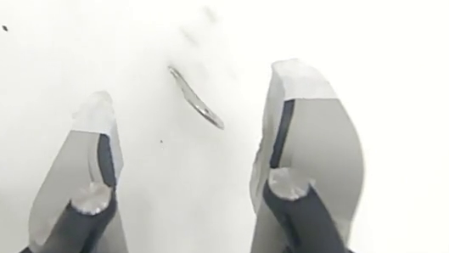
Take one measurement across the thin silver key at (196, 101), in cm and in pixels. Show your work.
Real span ≈ 3.1 cm
Opposite edges: (168, 68), (219, 129)
Apparent span = √((219 − 168)² + (129 − 68)²) = 80 px
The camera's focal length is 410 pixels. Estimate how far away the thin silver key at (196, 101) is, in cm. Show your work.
Depth = focal length × real span / apparent span = 410 × 3.1 / 80 = 15.9 cm
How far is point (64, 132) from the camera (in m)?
0.149
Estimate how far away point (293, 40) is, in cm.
17.5
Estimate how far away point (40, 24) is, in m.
0.156
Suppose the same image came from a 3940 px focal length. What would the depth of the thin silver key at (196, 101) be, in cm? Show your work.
Depth = focal length × real span / apparent span = 3940 × 3.1 / 80 = 152.7 cm
